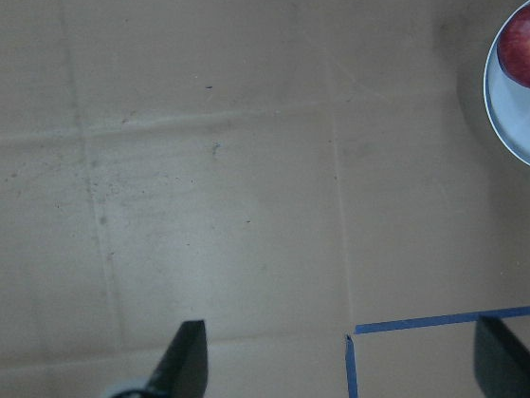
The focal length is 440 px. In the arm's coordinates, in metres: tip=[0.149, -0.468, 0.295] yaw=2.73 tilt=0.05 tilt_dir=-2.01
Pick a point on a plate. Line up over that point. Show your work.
Plate: pixel (515, 105)
Going straight down, the gripper lands at: (318, 214)
Gap right in the image ≈ 0.199 m
Gap up in the image ≈ 0.107 m
Image right, in the arm's axes = (cos(yaw), sin(yaw)) = (cos(2.73), sin(2.73)) = (-0.916, 0.400)
Image up, in the arm's axes = (-sin(yaw), cos(yaw)) = (-0.400, -0.916)
Move = gap right × image right + gap up × image up = 0.199 × (-0.916, 0.400) + 0.107 × (-0.400, -0.916) = (-0.225, -0.018) m
Goal = tip + move = (0.149, -0.468) + (-0.225, -0.018) = (-0.076, -0.486) m
Length of the move = √((-0.225)² + (-0.018)²) = 0.226 m
Lined up before moving (within 0.02 m)? 0.226 ≥ 0.02, so no
